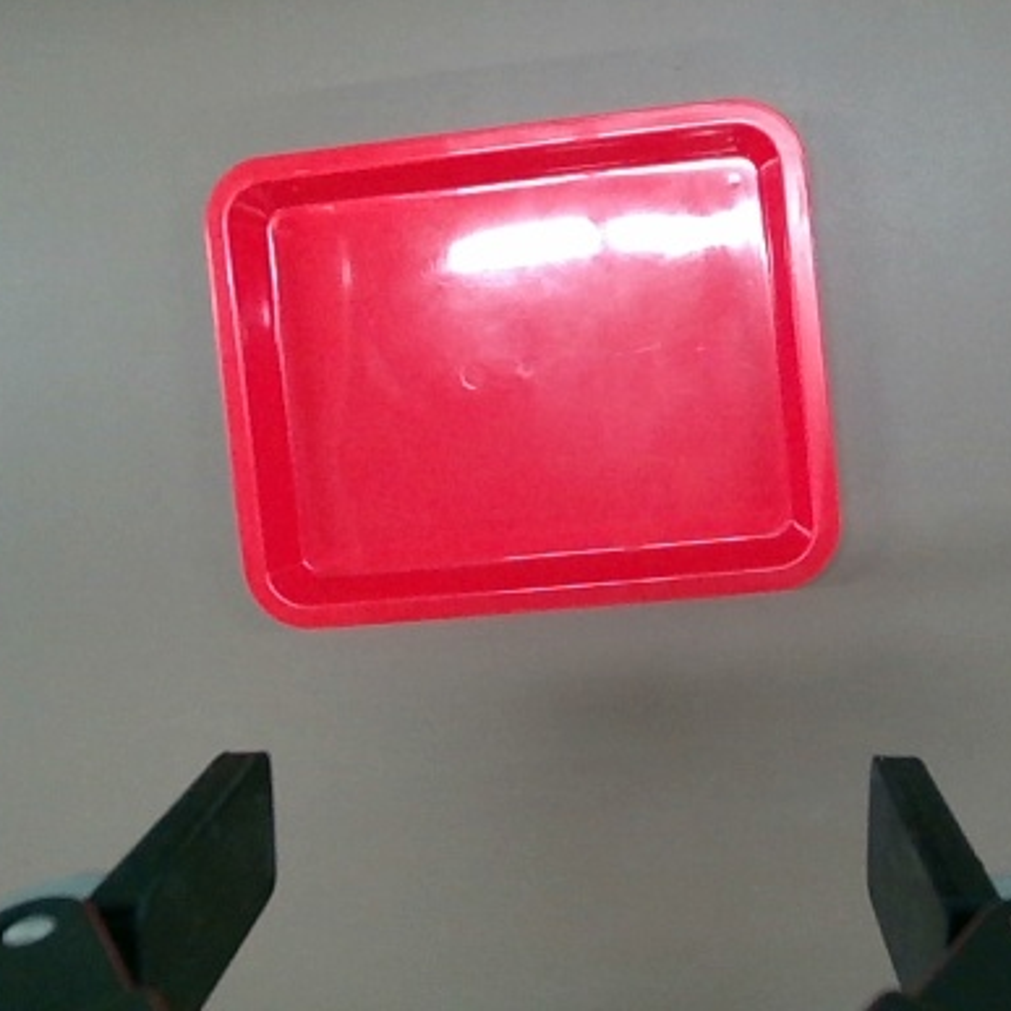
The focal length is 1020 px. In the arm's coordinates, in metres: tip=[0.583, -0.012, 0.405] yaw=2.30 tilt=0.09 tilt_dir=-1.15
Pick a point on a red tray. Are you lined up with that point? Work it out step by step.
Red tray: at (529, 359)
Where the gripper would land: (682, 459)
Error right in the image: about -0.085 m
Error up in the image: about 0.059 m
Image right, in the arm's axes = (cos(yaw), sin(yaw)) = (cos(2.30), sin(2.30)) = (-0.666, 0.746)
Image up, in the arm's axes = (-sin(yaw), cos(yaw)) = (-0.746, -0.666)
Move = error right * image right + error up * image up = -0.085 * (-0.666, 0.746) + 0.059 * (-0.746, -0.666) = (0.013, -0.103) m
New position = tip + move = (0.583, -0.012) + (0.013, -0.103) = (0.596, -0.115) m
Distance to move = sqrt(0.013^2 + (-0.103)^2) = 0.104 m
Lined up (within 0.02 m)? 0.104 >= 0.02, so no
